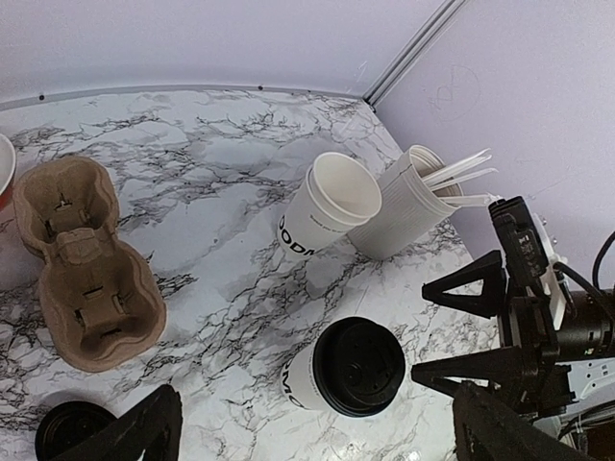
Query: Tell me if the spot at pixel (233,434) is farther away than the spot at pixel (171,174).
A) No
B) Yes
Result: A
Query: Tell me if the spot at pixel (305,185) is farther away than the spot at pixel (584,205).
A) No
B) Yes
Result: A
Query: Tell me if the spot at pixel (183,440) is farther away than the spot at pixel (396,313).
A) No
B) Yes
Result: A
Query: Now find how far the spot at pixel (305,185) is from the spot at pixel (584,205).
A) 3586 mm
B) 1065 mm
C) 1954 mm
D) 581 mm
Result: D
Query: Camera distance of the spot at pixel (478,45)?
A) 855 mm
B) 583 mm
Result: B
